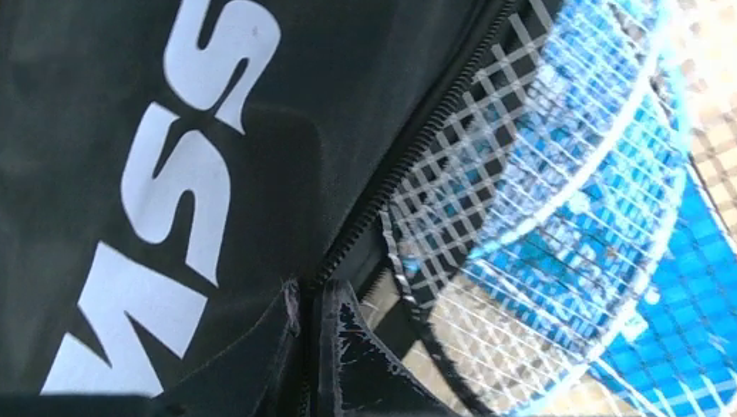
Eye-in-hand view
The depth of the spot at (591,325) is 33.4cm.
The picture puts the spot at (419,407) at a depth of 7.9cm.
Ranking the spot at (135,339) and the spot at (542,302) by depth, the farther comes out as the spot at (542,302).
The z-distance from the camera to the spot at (239,83) is 20.1cm.
